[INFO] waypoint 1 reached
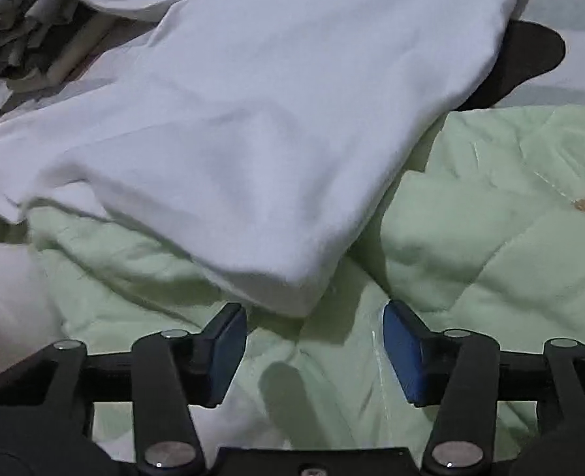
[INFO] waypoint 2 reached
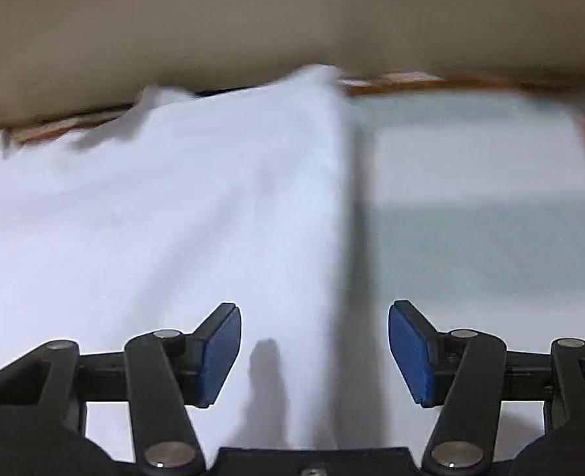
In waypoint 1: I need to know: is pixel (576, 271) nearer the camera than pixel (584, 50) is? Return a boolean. True
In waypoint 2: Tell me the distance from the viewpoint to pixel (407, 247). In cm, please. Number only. 21.8
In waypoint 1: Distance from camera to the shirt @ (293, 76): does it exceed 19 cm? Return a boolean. True
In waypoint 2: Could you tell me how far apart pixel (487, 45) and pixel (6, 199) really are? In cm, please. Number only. 34.3
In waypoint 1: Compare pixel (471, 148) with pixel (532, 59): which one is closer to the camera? pixel (471, 148)
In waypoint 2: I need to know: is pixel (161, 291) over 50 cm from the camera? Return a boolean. False
